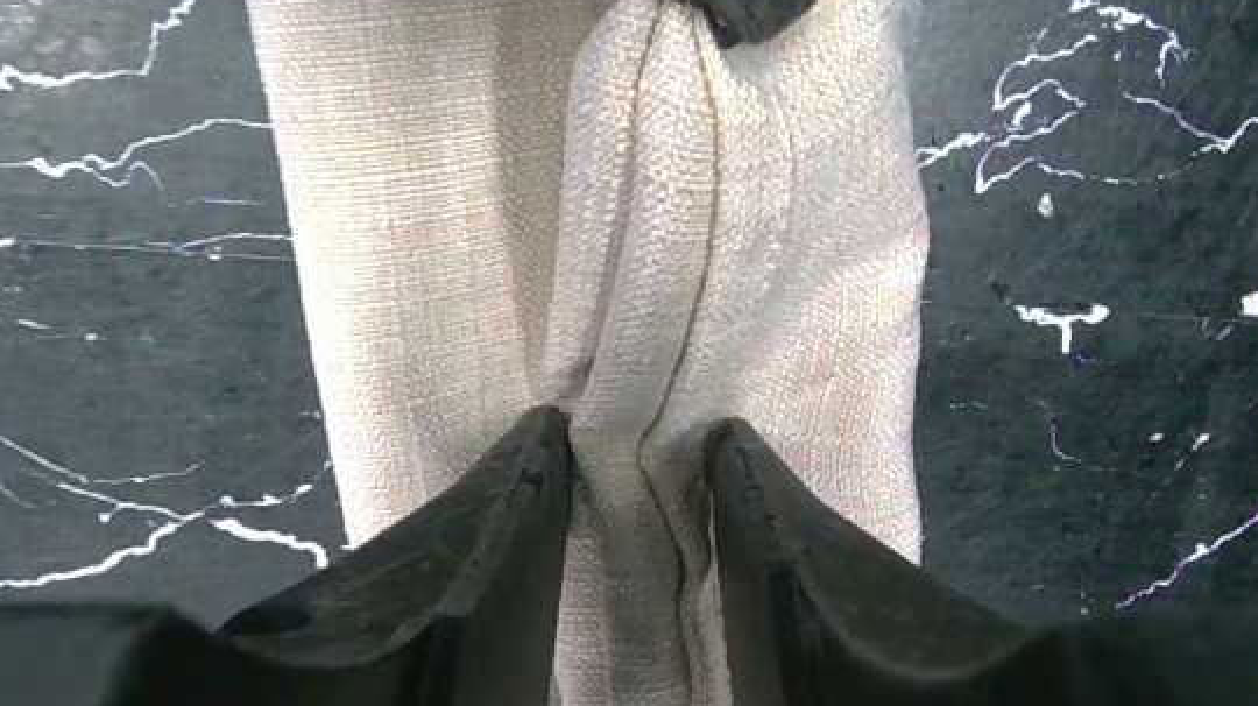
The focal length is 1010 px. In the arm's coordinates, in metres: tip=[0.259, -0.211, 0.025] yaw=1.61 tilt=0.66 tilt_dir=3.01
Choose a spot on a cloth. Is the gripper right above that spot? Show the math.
Cloth: pixel (606, 203)
Going straight down, the gripper lands at: (636, 432)
Error right in the picture ≈ -0.007 m
Error up in the picture ≈ 0.037 m
Picture right, in the arm's axes = (cos(yaw), sin(yaw)) = (cos(1.61), sin(1.61)) = (-0.039, 0.999)
Picture up, in the arm's axes = (-sin(yaw), cos(yaw)) = (-0.999, -0.039)
Move = error right × picture right + error up × picture up = -0.007 × (-0.039, 0.999) + 0.037 × (-0.999, -0.039) = (-0.037, -0.008) m
Goal = tip + move = (0.259, -0.211) + (-0.037, -0.008) = (0.222, -0.219) m
Length of the move = √((-0.037)² + (-0.008)²) = 0.038 m
Lined up (within 0.02 m)? 0.038 ≥ 0.02, so no
